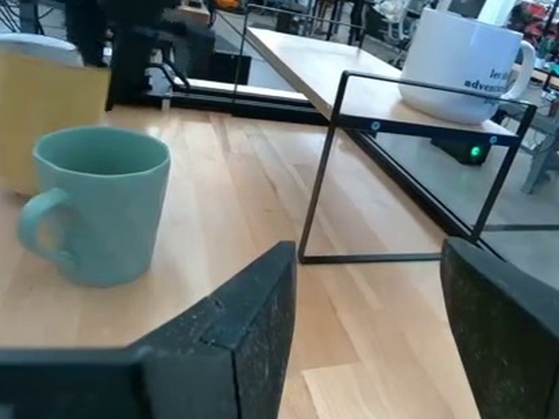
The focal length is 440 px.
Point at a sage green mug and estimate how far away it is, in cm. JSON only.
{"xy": [95, 206], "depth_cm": 27.1}
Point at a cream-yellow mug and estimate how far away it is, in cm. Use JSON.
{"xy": [41, 110], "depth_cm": 34.3}
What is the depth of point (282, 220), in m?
0.453
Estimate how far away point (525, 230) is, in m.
2.887
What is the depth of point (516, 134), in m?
0.410
